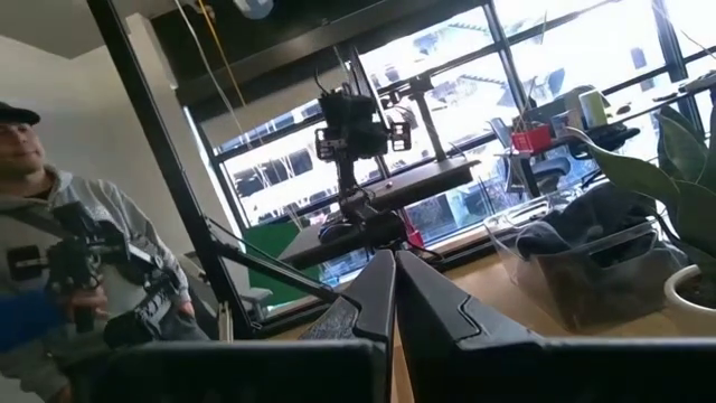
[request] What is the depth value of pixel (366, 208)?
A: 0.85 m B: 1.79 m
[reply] A
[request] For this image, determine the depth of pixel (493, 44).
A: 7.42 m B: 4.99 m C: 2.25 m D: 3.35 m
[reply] D
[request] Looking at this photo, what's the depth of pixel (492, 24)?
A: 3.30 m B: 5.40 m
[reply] A
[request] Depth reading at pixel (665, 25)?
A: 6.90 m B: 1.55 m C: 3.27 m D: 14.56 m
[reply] C
